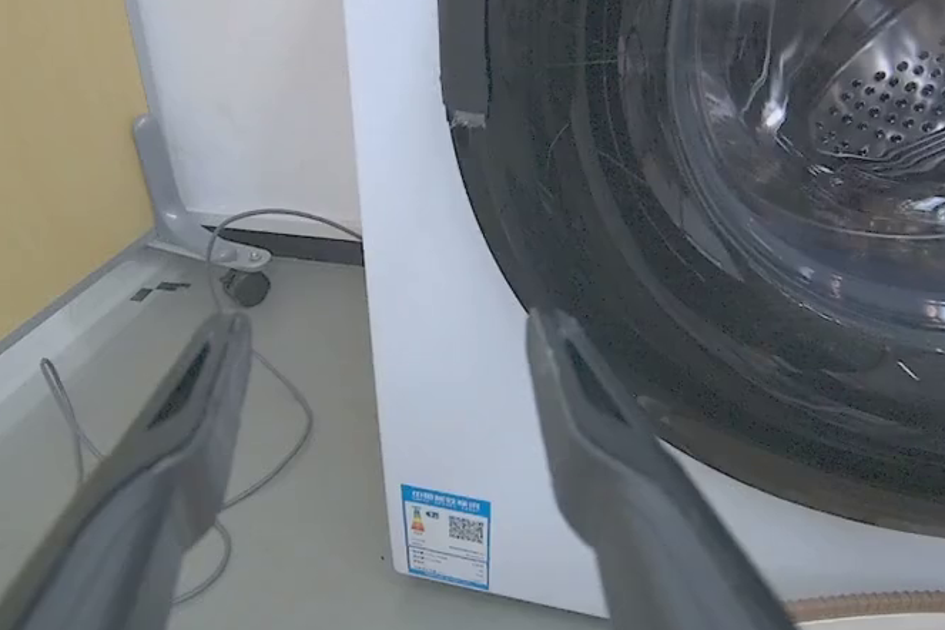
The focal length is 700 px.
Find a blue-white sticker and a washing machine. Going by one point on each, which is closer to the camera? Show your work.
Blue-white sticker: at (443, 518), depth ≈ 53.0 cm
Washing machine: at (837, 66), depth ≈ 33.2 cm
Comparison: 33.2 < 53.0
Closer: washing machine
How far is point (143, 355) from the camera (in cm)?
93.9
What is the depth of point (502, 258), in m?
0.360
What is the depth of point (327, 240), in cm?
108.9
